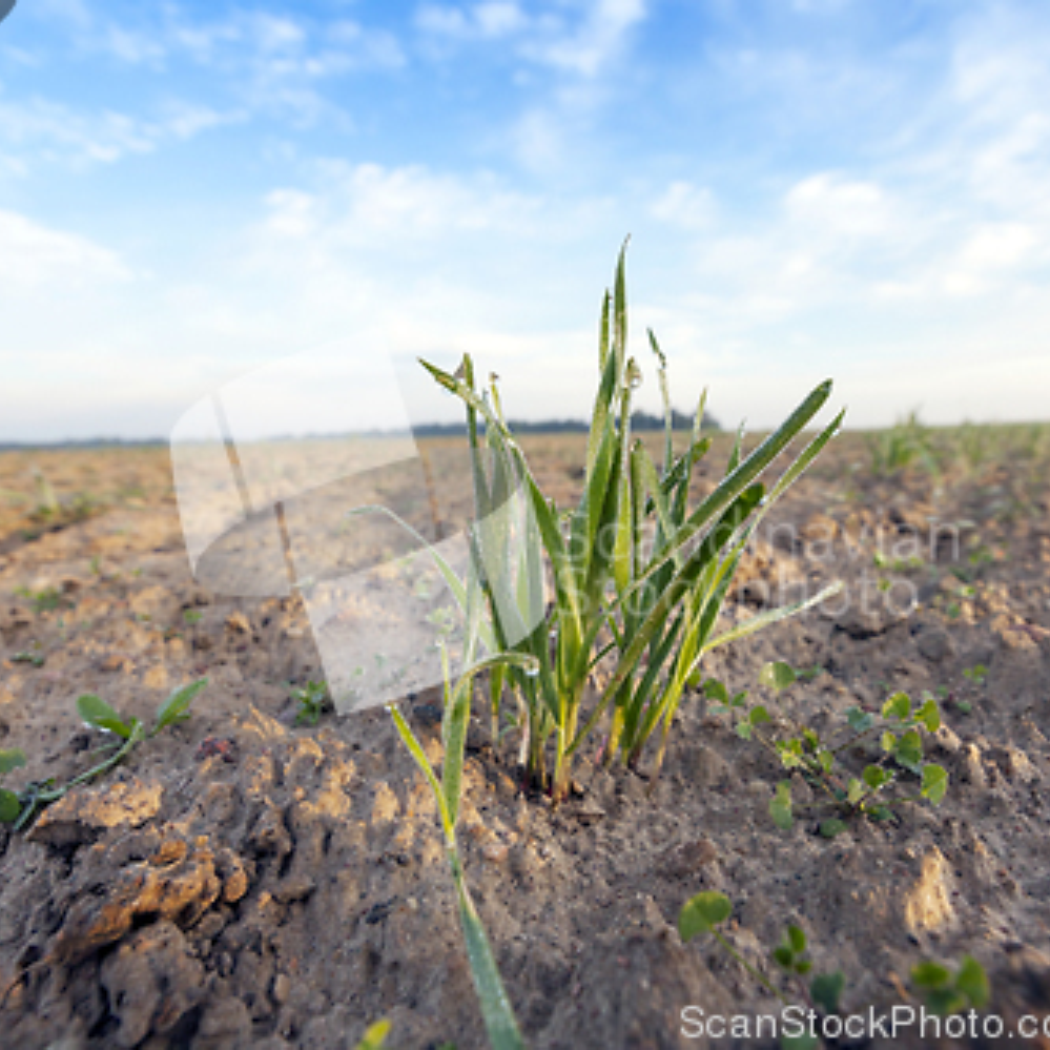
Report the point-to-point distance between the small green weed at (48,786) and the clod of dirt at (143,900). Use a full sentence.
The actual distance between the small green weed at (48,786) and the clod of dirt at (143,900) is close to 8.8 centimeters.

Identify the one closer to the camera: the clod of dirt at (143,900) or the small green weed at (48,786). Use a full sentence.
Checking the clod of dirt at (143,900) against the small green weed at (48,786), the one with less depth is the clod of dirt.

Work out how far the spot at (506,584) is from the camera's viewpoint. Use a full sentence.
Measured from the camera, the spot at (506,584) is 22.0 centimeters away.

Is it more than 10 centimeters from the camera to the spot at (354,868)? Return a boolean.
true

